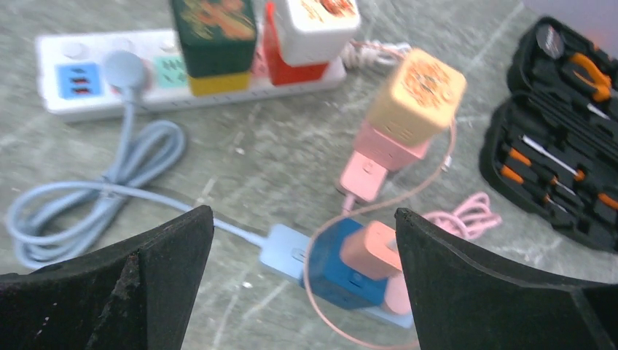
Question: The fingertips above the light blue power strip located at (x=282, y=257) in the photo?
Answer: yes

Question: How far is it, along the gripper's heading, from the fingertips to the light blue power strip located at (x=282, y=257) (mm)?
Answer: 55

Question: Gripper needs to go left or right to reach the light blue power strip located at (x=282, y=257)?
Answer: left

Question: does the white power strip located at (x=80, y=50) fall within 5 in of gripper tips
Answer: no

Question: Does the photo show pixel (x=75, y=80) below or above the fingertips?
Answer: above

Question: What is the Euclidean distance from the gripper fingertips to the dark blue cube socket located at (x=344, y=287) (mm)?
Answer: 135

